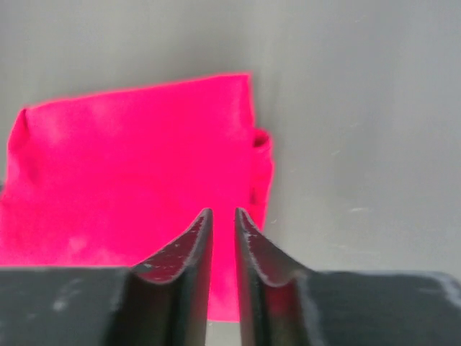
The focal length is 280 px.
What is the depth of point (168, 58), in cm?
25.6
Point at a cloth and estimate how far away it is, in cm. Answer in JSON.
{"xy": [112, 172], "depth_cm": 25.1}
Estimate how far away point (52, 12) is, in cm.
27.2
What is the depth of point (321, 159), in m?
0.239
